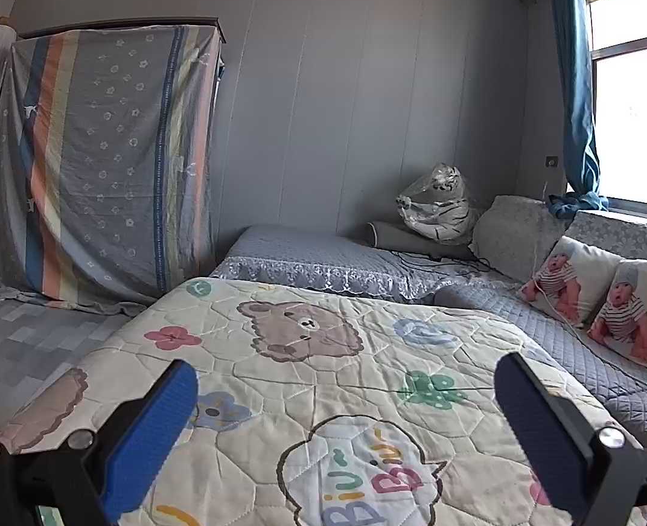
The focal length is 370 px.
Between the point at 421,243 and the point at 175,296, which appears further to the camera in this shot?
the point at 421,243

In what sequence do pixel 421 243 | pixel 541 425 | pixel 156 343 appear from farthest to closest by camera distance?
pixel 421 243 > pixel 156 343 > pixel 541 425

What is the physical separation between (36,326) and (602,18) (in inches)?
155.83

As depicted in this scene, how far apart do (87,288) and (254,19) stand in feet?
6.633

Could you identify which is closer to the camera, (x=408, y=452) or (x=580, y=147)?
(x=408, y=452)

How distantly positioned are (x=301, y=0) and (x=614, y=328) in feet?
8.599

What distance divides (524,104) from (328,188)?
5.687 feet

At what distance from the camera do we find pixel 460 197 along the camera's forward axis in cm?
231.3

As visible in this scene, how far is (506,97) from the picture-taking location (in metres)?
2.422

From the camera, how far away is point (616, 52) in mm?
1533

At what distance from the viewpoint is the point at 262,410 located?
1.235 feet

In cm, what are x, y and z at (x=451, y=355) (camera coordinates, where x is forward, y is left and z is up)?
(55.6, -20.3, -14.8)

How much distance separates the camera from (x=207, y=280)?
2.549ft

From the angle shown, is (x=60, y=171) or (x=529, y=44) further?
(x=529, y=44)

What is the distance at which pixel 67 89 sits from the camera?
5.207 ft

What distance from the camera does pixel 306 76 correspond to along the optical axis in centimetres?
224.8

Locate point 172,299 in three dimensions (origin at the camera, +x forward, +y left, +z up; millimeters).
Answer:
(652, 282, -68)

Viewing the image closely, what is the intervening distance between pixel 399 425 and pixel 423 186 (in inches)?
79.80

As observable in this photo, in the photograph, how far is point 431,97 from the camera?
2.374 metres

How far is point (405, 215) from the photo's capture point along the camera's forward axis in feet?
7.461

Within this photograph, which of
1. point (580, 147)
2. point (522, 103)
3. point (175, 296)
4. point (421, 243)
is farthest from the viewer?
point (522, 103)

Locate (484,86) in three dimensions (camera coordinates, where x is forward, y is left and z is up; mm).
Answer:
(2387, -1200, 1334)

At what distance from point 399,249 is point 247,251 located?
0.992 meters
